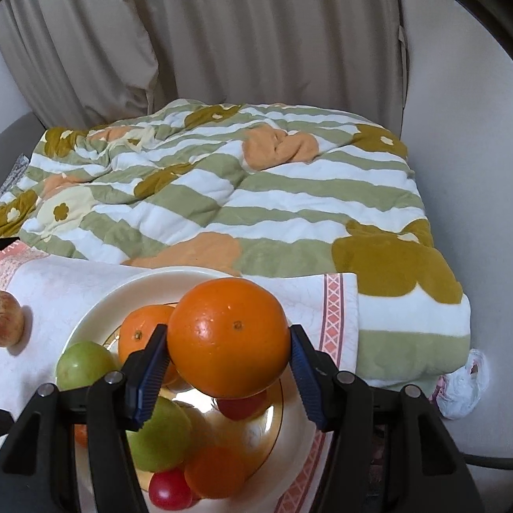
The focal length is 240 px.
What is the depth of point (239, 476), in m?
0.10
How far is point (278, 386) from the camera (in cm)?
15.0
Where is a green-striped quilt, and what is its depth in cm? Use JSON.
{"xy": [282, 191], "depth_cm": 55.3}
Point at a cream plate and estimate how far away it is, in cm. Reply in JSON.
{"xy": [161, 285], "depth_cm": 19.5}
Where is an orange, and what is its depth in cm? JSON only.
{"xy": [227, 328], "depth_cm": 9.5}
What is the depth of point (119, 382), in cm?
7.2
